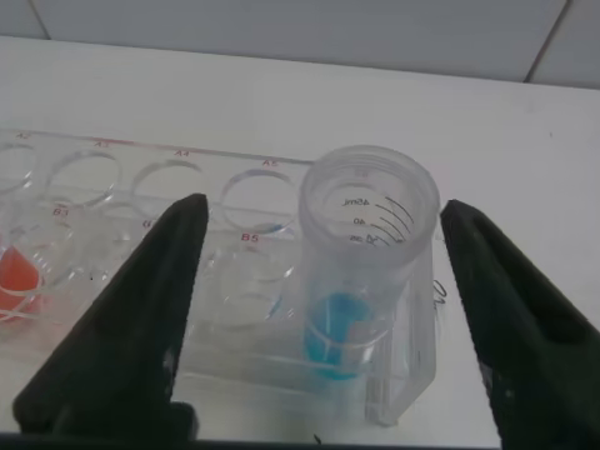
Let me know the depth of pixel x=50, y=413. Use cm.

6.1 cm

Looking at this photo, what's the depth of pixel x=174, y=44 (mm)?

335 mm

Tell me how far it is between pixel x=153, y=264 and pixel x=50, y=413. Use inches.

1.4 in

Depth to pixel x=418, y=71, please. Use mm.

323 mm

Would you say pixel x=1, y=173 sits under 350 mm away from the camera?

yep

